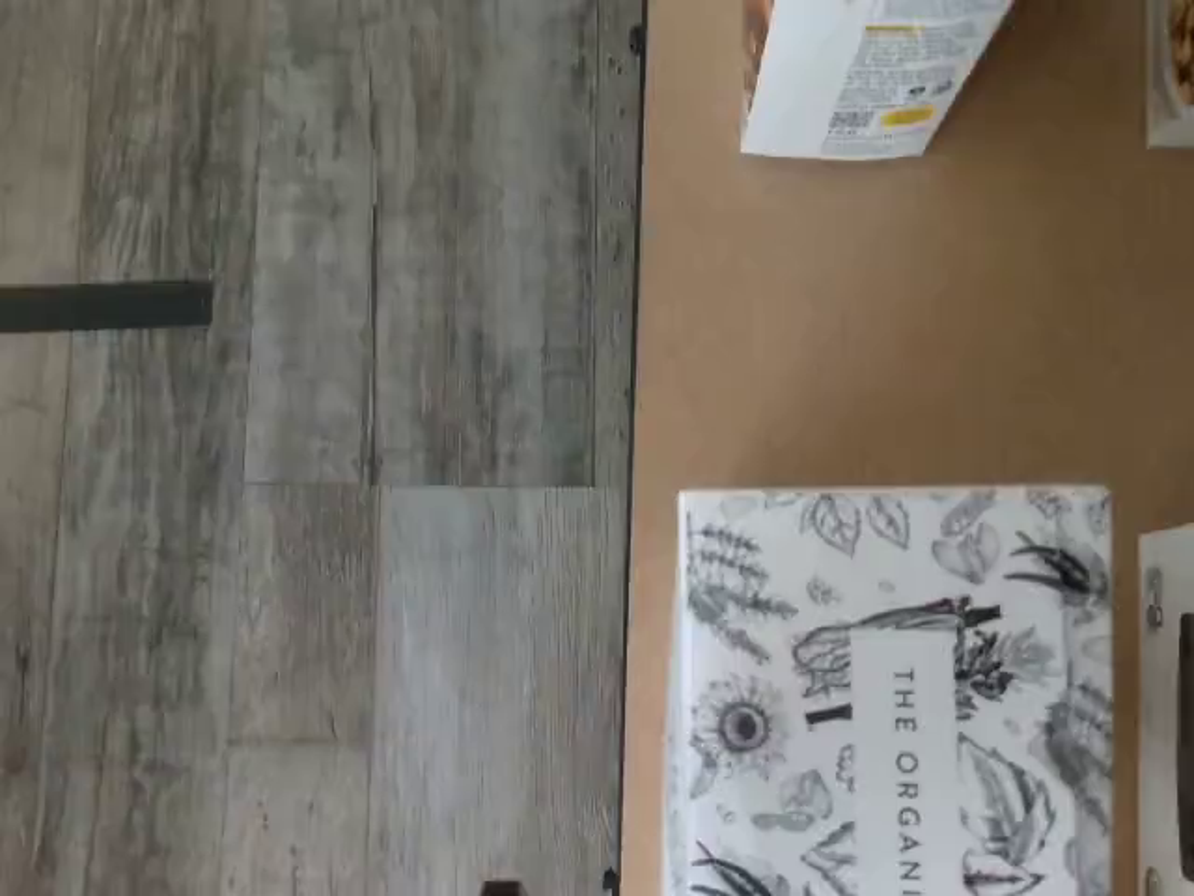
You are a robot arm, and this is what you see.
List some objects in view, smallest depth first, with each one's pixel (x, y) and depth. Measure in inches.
white patterned box: [896, 693]; 6.4 in
white box: [833, 79]; 11.8 in

